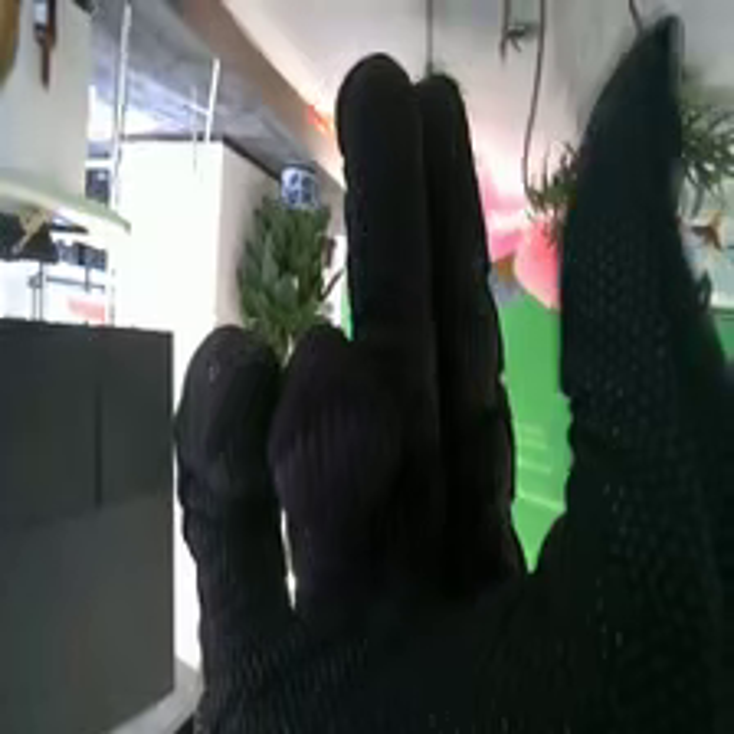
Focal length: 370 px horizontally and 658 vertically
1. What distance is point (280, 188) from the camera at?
322 centimeters
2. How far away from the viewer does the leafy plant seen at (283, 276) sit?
302 centimeters
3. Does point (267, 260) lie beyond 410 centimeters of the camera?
nope
